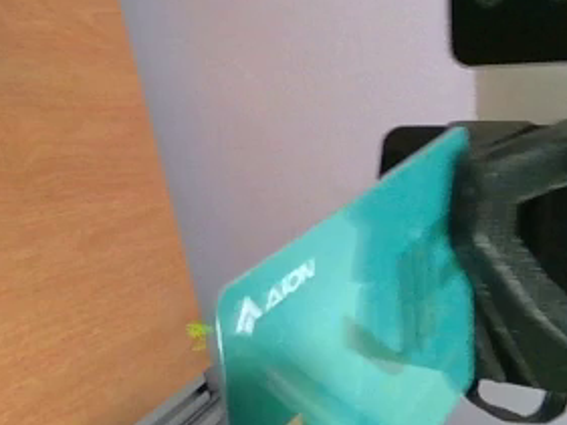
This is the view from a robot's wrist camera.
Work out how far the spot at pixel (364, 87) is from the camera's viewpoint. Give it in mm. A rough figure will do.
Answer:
742 millimetres
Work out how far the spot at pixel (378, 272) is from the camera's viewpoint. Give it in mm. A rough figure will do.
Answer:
133 millimetres
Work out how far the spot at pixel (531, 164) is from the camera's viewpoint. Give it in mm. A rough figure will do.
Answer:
163 millimetres
